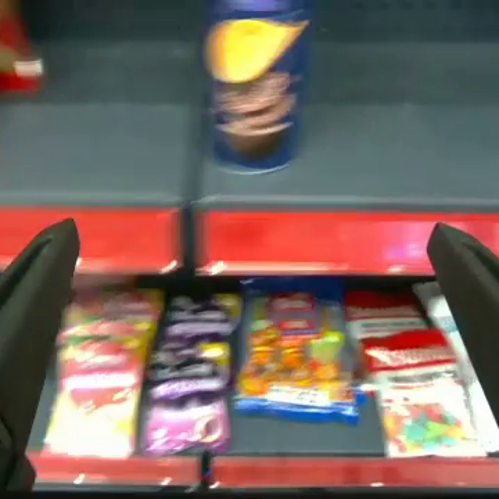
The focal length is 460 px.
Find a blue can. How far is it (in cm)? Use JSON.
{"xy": [258, 29], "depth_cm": 24.5}
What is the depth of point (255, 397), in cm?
60.4
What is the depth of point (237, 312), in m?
0.696
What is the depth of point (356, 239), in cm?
28.6
